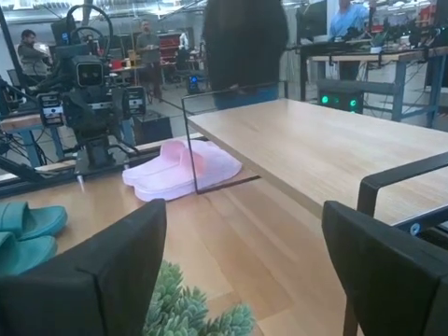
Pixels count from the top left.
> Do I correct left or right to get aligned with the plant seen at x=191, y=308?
left
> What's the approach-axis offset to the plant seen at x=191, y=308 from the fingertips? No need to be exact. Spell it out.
thirty-four millimetres
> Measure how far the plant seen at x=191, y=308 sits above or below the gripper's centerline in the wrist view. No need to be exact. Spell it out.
seventy-six millimetres down
